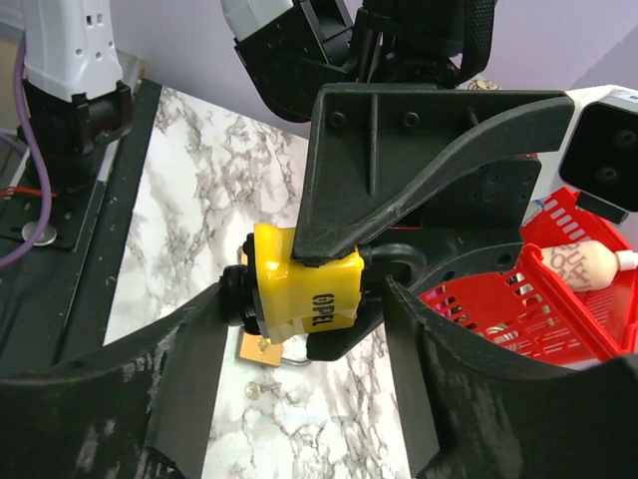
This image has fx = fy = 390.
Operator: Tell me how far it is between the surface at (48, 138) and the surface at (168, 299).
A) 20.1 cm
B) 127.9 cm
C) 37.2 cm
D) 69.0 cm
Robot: A
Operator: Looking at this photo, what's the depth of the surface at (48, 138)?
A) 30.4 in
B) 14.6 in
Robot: B
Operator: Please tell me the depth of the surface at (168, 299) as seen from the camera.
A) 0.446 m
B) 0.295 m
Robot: A
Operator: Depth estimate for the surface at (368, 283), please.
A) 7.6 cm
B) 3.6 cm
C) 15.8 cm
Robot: C
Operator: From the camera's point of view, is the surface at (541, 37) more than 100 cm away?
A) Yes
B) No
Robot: B
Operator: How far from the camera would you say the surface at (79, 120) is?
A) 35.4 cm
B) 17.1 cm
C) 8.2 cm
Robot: A
